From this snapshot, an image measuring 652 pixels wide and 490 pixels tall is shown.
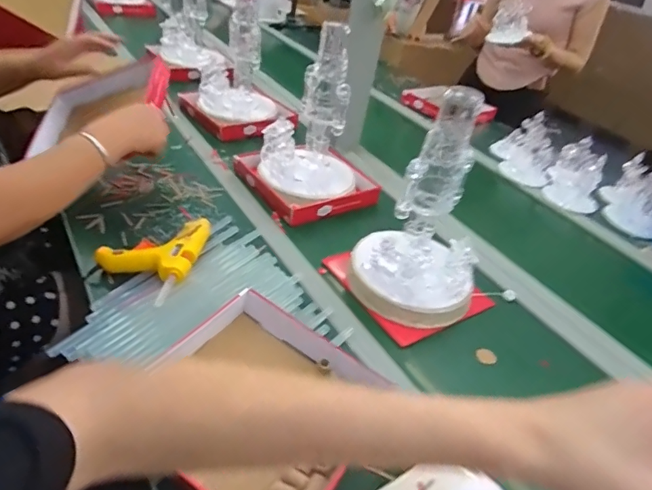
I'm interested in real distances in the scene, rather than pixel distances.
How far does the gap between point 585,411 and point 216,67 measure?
1199 millimetres

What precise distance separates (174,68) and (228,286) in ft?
3.207

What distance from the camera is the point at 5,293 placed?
79.0 cm

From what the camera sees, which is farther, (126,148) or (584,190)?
(584,190)

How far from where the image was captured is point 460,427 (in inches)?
10.34

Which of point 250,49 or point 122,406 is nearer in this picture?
point 122,406

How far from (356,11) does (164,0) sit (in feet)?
5.658

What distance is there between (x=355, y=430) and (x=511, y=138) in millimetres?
1281

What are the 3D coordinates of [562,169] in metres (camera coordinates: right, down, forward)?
(0.634, -0.202, 1.258)

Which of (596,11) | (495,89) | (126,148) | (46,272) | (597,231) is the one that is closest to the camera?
(126,148)

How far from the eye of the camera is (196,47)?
5.059ft

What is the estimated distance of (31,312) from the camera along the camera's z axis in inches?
32.83

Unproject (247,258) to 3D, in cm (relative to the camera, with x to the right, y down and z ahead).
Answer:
(-13.1, 2.2, 78.3)

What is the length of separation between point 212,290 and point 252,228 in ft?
0.574

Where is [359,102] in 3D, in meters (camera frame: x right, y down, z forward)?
(0.085, -0.366, 1.202)

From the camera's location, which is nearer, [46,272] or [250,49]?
[46,272]

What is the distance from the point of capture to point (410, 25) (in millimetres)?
2191

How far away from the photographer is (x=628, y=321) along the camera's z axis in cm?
107.9

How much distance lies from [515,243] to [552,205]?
169 mm

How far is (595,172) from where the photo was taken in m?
1.154

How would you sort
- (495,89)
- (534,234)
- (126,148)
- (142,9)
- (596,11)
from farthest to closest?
(142,9), (495,89), (596,11), (534,234), (126,148)

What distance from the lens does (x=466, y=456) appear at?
259 mm

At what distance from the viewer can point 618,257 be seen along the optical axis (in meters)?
1.072
